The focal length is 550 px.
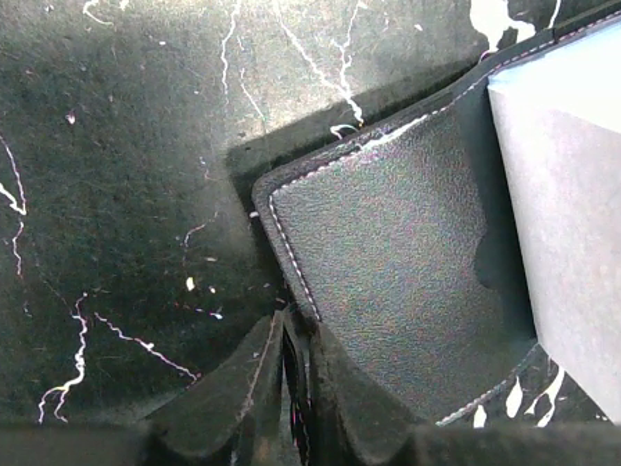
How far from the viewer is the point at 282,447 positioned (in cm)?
18.2

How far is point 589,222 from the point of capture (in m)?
0.132

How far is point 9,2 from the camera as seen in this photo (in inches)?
4.70

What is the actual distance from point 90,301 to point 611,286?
134 mm

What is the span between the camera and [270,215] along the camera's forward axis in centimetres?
14.9

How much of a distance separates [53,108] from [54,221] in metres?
0.028

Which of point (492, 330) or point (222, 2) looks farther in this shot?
point (492, 330)

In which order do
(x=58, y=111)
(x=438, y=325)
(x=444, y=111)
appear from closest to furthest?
(x=58, y=111)
(x=444, y=111)
(x=438, y=325)

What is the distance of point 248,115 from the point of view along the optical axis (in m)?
0.142

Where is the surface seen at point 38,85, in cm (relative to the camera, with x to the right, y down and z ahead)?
(-6.3, -3.4, 12.6)

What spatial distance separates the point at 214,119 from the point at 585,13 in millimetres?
109

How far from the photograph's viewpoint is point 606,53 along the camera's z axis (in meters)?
0.157

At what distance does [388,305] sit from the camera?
169 millimetres

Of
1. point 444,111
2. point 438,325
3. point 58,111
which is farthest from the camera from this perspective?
point 438,325

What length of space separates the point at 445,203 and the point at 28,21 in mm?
117

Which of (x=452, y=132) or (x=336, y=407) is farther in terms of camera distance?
(x=452, y=132)

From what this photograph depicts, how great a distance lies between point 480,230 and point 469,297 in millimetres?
23

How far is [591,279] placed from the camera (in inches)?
5.51

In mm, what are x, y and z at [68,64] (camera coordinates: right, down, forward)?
(-56, -39, 127)

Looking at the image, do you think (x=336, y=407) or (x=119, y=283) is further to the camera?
(x=119, y=283)

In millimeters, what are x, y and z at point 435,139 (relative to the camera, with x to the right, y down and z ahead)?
(35, -26, 156)

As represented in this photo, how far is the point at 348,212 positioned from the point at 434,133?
0.033 meters

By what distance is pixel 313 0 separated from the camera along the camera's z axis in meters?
0.138
